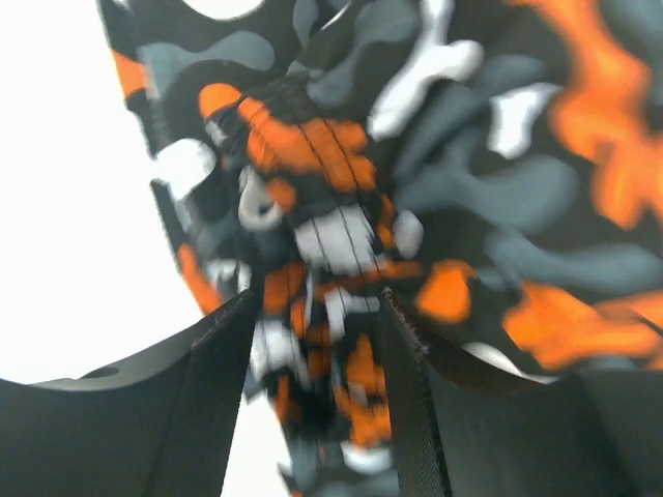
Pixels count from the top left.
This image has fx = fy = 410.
> depth from camera for the spot at pixel (144, 88)
Approx. 149mm
> How far back is the spot at pixel (246, 25) relative to the spot at pixel (150, 417), as seen by the camera?
Approx. 82mm
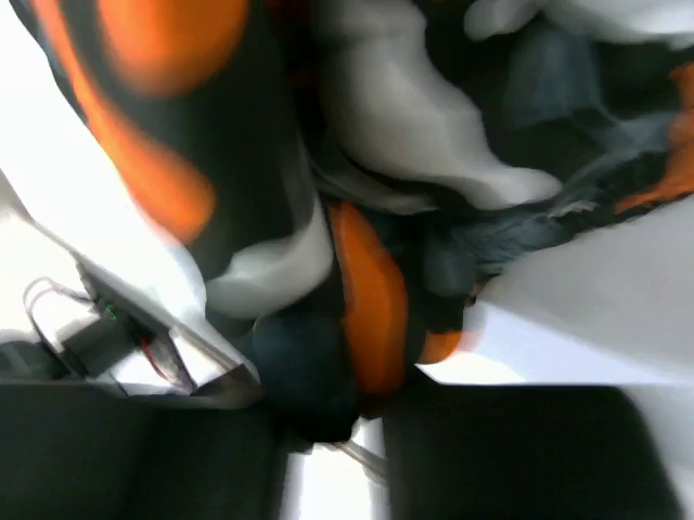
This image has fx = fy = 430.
> depth from camera for the spot at pixel (202, 469)
Approx. 59mm
> How far back is the spot at pixel (140, 296) relative to the spot at pixel (444, 95), as seen by the camera?
Approx. 318mm
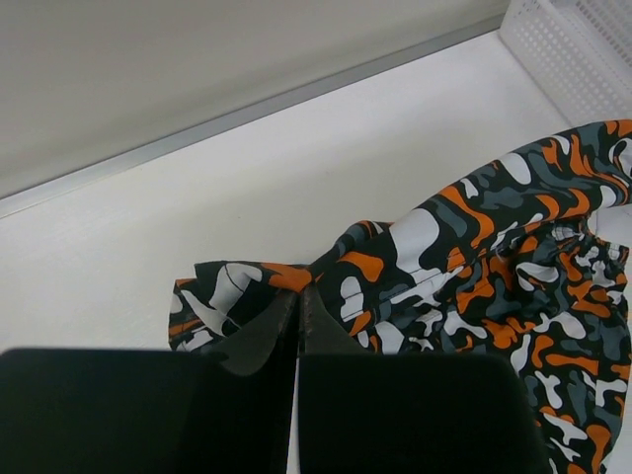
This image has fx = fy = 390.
> depth from camera for the spot at pixel (618, 317)
Approx. 477mm
> How far back is the spot at pixel (493, 87) relative to the spot at pixel (423, 187), as seen by the camera?
Approx. 94mm
